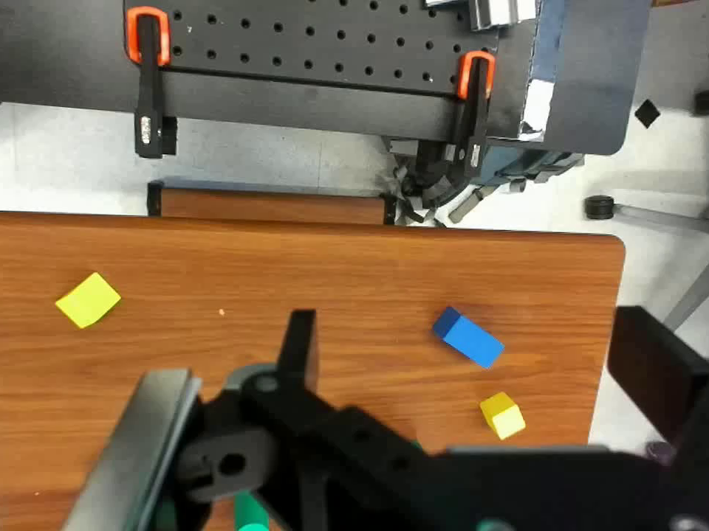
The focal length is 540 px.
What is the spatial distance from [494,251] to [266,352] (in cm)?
23.6

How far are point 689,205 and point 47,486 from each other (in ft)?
5.091

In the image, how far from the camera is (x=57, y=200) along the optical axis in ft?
3.718

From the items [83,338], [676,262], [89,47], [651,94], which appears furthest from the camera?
[676,262]

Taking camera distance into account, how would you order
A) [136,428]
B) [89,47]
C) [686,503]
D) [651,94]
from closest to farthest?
1. [686,503]
2. [136,428]
3. [89,47]
4. [651,94]

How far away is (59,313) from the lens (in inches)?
17.87

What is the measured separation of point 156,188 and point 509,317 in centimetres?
83.6

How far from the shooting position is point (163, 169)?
1154mm

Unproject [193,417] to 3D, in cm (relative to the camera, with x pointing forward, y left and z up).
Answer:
(10.6, 3.1, -3.0)

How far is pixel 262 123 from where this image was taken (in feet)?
1.489

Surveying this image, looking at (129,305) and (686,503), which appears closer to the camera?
(686,503)

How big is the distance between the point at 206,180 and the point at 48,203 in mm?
315

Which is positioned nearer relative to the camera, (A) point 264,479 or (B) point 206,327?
(A) point 264,479

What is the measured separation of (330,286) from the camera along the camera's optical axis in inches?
19.50

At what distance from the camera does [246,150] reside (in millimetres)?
1170

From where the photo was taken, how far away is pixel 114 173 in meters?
1.139

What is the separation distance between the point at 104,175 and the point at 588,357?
991 mm

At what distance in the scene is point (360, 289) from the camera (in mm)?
502

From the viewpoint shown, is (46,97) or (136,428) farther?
(46,97)

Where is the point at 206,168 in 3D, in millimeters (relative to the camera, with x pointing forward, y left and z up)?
(1168, 315, 207)

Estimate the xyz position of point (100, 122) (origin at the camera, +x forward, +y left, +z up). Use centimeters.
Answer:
(110.8, 50.9, 28.7)

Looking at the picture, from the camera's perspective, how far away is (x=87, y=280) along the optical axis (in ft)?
1.465

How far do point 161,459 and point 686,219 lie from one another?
5.028 feet
